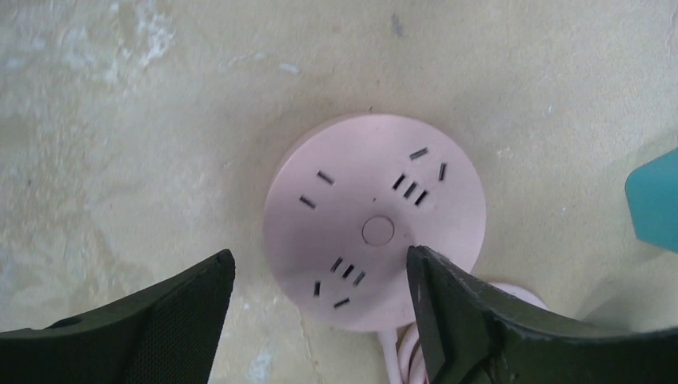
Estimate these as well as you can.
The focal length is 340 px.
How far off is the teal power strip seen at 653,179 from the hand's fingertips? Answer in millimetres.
178
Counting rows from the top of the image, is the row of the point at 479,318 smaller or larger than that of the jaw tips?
larger
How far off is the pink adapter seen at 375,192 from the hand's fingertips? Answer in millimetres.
33
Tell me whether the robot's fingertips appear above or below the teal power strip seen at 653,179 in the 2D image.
below
